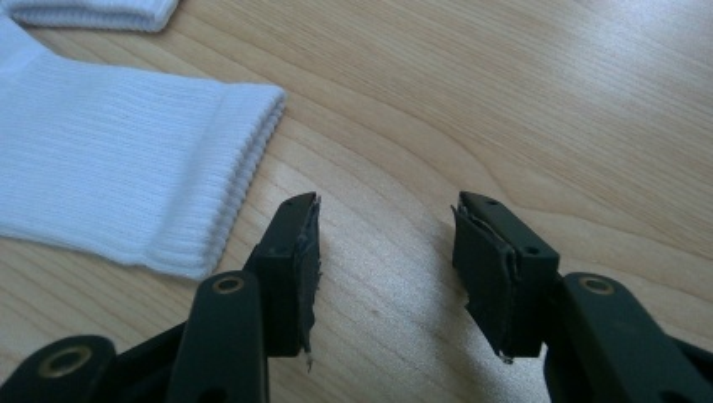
Query: For the surface at (281, 387) and the surface at (501, 324), whose distance to the camera is larger?
Result: the surface at (281, 387)
Query: Is the distance from the camera to the surface at (596, 178) smaller than the distance from the camera to the surface at (298, 32)?
Result: yes
Query: Which of the surface at (180, 86) and the surface at (614, 334) is the camera farther from?
Result: the surface at (180, 86)
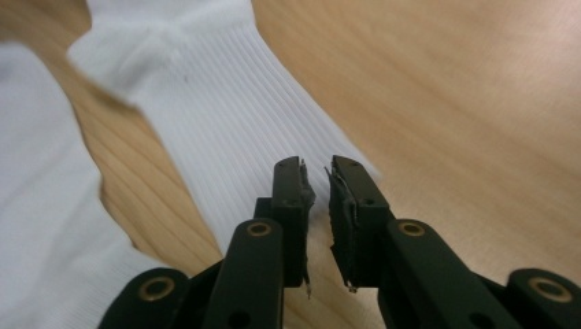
Query: For the surface at (59, 152) and the surface at (87, 39), whose distance to the camera is larger?
Result: the surface at (87, 39)
Query: Is the distance from the camera to the surface at (80, 143) smaller than the distance from the camera to the surface at (150, 265)?
Result: no
Query: Which of the surface at (566, 266) and the surface at (145, 292) is the camera farther from?
Result: the surface at (566, 266)
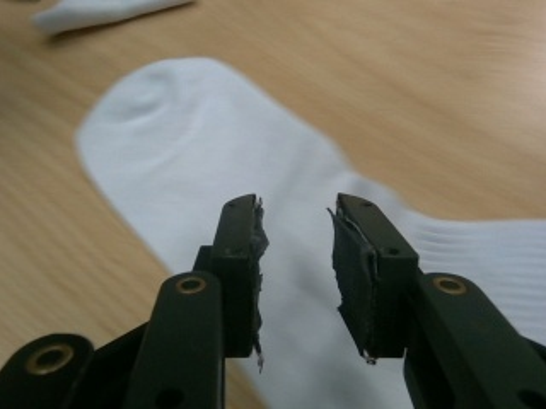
Query: Is the distance from the camera to the surface at (246, 104) smaller than the distance from the camera to the surface at (304, 227)?
Result: no
Query: Which of the surface at (162, 128) and the surface at (485, 372) is the camera farther from?
Result: the surface at (162, 128)
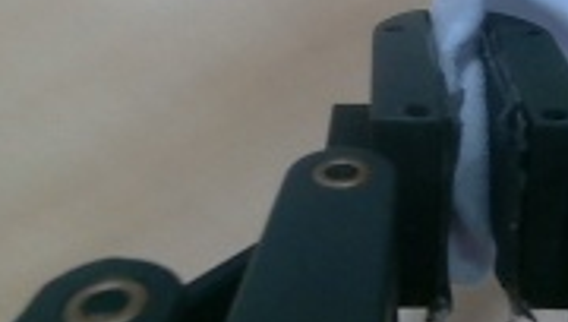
Query: Which of the surface at (52, 225) and the surface at (39, 23) is the camera farther from?
Result: the surface at (39, 23)
